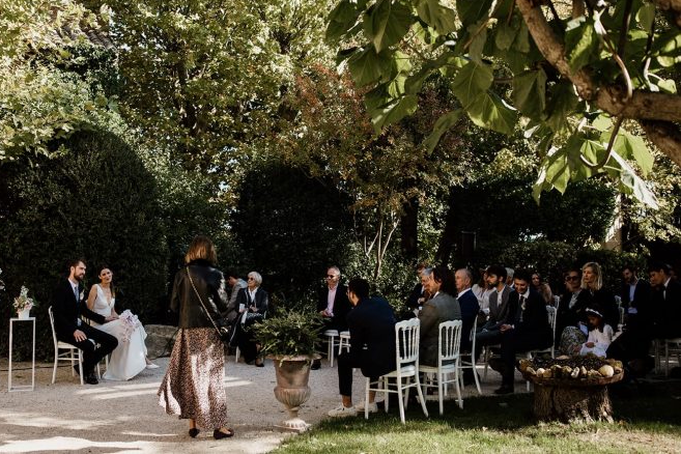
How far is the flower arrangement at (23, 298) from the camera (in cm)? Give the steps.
Edges: (23, 285), (23, 315)
Physical size ≈ 41.0 cm
Size in pixels = 315 - 285 = 30 px
Focal length ≈ 810 px
Depth = focal length * physical size / size in pixels = 810 * 41.0 / 30 = 1107.0 cm
